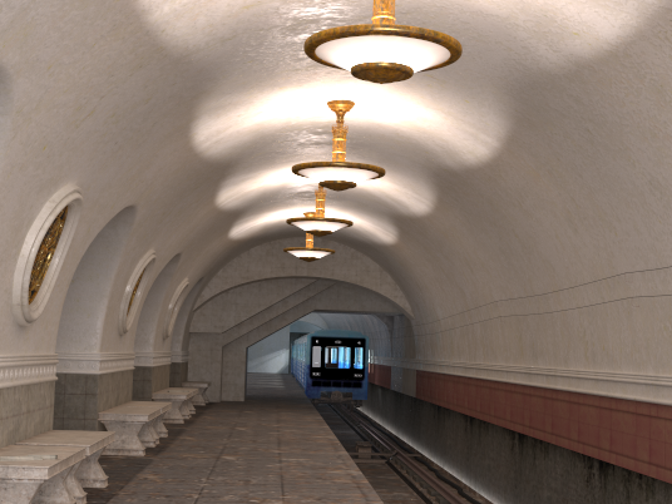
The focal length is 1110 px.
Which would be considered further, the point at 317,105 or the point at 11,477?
the point at 317,105

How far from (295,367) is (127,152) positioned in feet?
156

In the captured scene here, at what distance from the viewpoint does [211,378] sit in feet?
90.2

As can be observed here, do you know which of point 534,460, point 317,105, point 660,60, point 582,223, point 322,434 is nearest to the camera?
point 660,60

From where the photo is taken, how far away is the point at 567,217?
37.8 feet

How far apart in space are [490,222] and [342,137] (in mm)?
3365

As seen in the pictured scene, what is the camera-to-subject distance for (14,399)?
9.04 m

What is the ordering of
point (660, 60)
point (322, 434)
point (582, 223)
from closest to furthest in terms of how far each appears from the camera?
point (660, 60) < point (582, 223) < point (322, 434)

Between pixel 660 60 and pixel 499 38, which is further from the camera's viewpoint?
pixel 499 38

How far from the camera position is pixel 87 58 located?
286 inches

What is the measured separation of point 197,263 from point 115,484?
10835 mm

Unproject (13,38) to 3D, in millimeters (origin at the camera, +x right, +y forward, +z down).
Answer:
(-1751, 6048, -1159)

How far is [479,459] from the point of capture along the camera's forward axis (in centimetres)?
1900

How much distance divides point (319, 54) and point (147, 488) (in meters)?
5.07

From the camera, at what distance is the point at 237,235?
2208 centimetres

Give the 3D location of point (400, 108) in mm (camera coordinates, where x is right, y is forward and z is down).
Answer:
(690, 11898, -1532)

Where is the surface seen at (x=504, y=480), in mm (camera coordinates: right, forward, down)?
(2572, 16906, 3490)

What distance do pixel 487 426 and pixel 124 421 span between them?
23.5 feet

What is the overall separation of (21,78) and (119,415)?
296 inches

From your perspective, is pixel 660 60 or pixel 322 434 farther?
pixel 322 434

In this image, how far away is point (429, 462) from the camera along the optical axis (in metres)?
24.4

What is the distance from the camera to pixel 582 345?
1248cm

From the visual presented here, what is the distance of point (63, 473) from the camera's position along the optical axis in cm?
871
